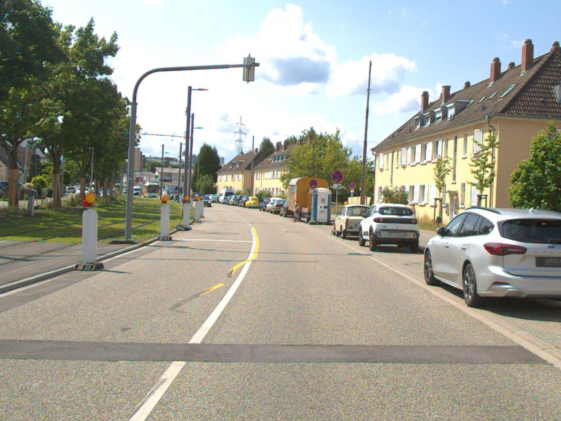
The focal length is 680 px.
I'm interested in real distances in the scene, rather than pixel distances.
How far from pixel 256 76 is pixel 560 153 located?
11.0m

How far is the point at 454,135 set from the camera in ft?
142

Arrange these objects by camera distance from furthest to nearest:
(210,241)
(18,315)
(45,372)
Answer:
(210,241), (18,315), (45,372)

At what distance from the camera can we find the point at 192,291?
11.5 meters

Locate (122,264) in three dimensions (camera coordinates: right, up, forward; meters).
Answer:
(-3.55, -1.16, 15.60)

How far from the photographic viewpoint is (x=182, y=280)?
12.8 metres

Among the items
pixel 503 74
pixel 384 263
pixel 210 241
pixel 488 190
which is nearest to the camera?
pixel 384 263

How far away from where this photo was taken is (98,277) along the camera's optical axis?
13.2 m

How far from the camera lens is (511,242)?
9443 mm

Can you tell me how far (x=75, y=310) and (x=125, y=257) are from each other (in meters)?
7.81

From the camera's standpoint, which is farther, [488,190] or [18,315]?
[488,190]

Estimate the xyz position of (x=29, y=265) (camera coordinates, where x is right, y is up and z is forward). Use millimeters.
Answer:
(-5257, -1105, 14569)

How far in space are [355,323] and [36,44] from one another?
87.8 ft

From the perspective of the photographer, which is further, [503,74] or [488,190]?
[503,74]

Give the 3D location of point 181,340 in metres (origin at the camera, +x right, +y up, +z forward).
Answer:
(-1.08, -1.36, 7.56)

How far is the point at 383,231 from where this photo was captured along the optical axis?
2143 centimetres

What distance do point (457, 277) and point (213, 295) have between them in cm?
407

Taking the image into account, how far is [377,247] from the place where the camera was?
22.6 m

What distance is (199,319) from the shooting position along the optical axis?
28.8 feet

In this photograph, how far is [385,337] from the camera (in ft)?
25.5

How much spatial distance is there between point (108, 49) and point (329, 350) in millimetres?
44381

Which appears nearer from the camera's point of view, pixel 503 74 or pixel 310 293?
pixel 310 293

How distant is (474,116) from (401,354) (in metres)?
35.6
